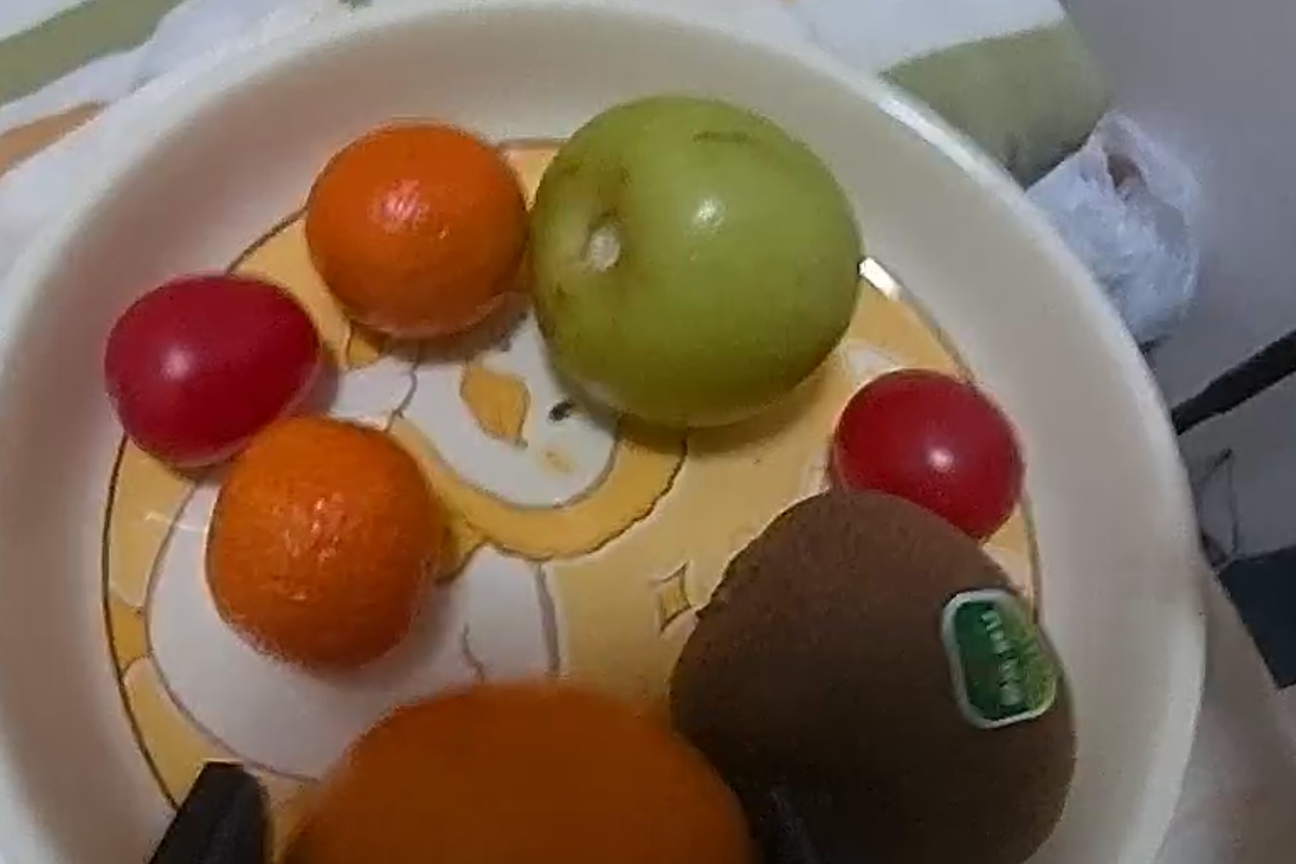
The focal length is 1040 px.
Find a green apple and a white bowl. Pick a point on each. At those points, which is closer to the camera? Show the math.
Green apple: at (690, 241), depth ≈ 14.1 cm
White bowl: at (222, 150), depth ≈ 16.5 cm
Depths: 14.1 < 16.5
Closer: green apple
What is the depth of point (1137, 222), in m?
0.57
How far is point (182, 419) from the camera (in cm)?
14.8
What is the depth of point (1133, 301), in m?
0.59
